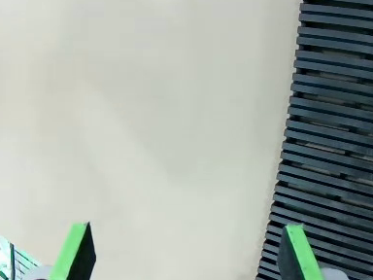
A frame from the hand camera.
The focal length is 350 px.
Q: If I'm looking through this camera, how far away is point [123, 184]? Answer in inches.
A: 14.0
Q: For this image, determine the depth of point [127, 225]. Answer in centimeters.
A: 36.3
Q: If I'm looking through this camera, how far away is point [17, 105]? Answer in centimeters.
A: 45.1
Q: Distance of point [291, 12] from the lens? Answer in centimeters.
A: 23.9
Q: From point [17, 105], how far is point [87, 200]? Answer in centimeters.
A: 18.1
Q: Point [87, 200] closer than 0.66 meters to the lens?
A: Yep.
